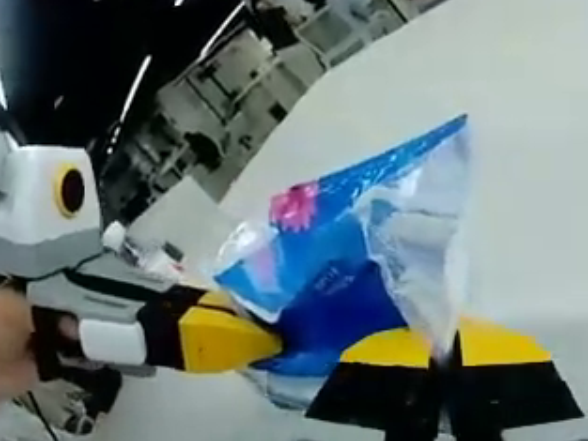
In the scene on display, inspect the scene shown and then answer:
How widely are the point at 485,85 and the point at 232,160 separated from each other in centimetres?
479.7

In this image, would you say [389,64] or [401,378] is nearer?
[401,378]

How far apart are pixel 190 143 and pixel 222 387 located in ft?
16.880

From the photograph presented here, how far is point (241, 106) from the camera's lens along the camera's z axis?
5.119 m

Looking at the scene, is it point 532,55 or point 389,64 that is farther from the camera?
point 389,64

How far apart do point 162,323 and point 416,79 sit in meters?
0.502

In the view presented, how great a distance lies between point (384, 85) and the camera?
630 mm

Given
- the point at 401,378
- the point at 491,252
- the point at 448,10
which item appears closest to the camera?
the point at 401,378

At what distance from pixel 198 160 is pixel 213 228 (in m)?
4.599

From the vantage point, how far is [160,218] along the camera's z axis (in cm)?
234.6

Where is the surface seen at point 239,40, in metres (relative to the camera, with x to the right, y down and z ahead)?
(-0.898, -2.430, 5.177)

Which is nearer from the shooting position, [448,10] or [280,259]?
[280,259]

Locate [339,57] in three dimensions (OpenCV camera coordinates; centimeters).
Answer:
(31.7, -128.9, 295.9)

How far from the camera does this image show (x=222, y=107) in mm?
5421

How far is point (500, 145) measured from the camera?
28.5cm

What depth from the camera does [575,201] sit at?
191mm

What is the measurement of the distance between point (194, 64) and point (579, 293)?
5.767 metres

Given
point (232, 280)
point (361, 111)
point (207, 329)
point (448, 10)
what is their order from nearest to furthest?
point (207, 329) → point (232, 280) → point (361, 111) → point (448, 10)

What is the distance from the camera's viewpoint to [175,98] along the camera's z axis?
537.2 cm

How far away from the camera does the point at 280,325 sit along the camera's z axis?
0.604 ft

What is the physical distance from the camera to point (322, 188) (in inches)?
7.08

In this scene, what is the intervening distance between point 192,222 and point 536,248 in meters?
2.255

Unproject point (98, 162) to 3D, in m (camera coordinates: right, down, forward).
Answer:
(-2.950, -0.659, 5.318)
